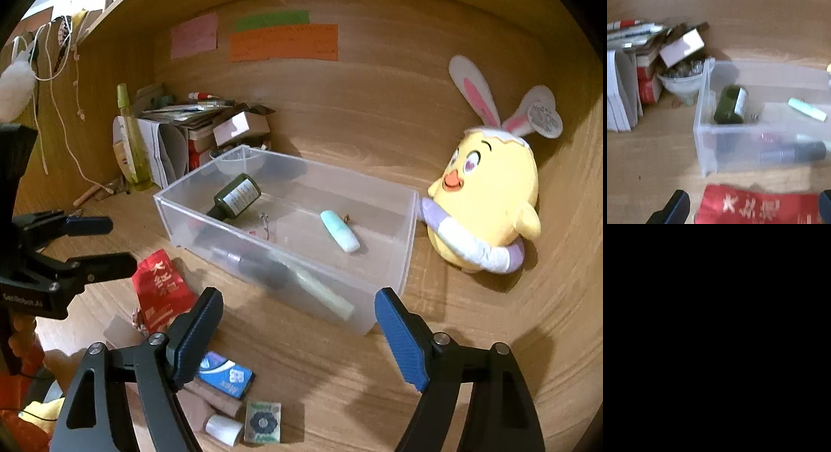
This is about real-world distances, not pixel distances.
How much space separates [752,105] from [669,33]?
0.643 feet

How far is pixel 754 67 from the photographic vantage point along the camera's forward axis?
293 millimetres

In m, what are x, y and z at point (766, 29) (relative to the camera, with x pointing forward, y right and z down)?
(0.355, 0.091, -0.176)

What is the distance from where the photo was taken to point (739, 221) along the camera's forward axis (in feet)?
0.49

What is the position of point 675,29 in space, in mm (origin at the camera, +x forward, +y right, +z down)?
(281, -75, -136)

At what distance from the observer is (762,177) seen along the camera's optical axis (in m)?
0.21

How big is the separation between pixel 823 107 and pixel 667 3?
373 millimetres

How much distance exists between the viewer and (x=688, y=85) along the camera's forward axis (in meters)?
0.31

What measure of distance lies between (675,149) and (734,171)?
0.09 m

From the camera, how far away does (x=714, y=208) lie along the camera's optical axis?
16.3cm

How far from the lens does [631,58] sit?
26.1 cm

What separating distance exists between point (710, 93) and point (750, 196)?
18.6 centimetres

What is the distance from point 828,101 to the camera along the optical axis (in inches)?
12.98

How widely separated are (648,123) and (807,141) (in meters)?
0.24

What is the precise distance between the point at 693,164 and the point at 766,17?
12.26 inches

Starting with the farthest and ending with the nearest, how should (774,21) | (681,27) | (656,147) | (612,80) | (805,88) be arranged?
(774,21) > (805,88) > (681,27) > (656,147) > (612,80)

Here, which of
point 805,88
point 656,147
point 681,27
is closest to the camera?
point 656,147

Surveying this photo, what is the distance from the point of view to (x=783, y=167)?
0.704ft

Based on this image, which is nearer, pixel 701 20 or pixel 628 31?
pixel 628 31

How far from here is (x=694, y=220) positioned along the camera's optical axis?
6.16 inches

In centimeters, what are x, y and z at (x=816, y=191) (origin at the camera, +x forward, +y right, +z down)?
(18.4, 11.5, 9.4)

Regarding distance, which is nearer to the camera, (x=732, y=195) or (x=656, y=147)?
(x=732, y=195)
